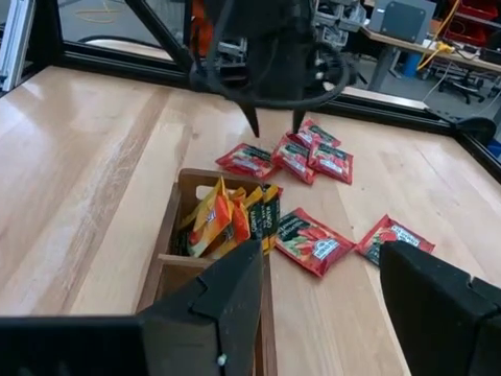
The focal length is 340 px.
Measured left/right from the fingertips, the red strawberry tea sachet at pixel (290, 155) sits 0.9 centimeters left.
From the lens, the red strawberry tea sachet at pixel (290, 155) is about 44.9 centimeters away.
